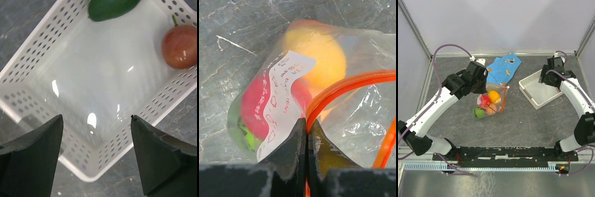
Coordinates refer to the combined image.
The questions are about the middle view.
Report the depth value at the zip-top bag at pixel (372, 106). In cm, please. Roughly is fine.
40

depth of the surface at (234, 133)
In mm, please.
393

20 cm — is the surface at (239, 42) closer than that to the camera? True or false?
False

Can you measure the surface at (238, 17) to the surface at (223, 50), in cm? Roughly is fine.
6

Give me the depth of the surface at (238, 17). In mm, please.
363

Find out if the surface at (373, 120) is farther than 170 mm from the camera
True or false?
True

